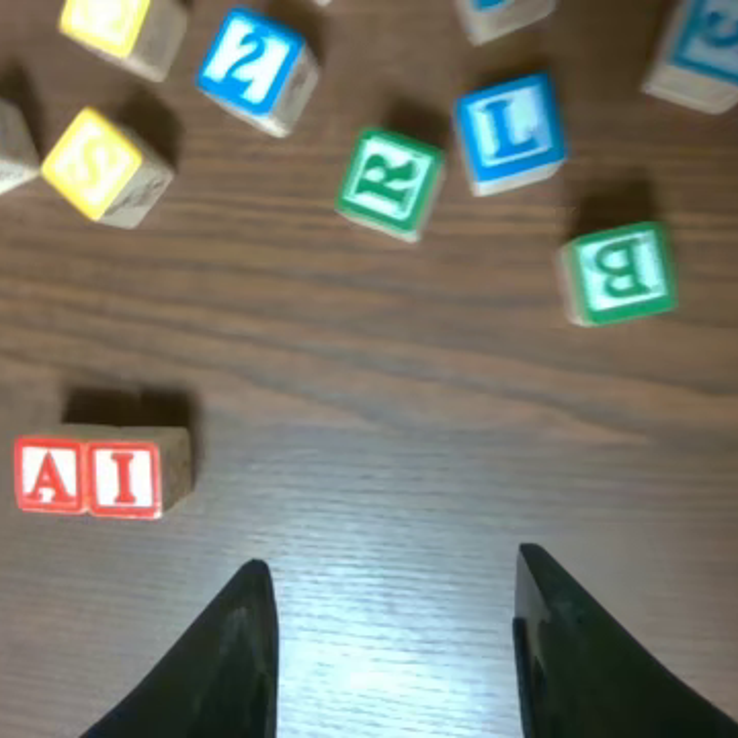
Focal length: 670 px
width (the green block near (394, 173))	3.1 cm
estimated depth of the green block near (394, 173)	22.9 cm
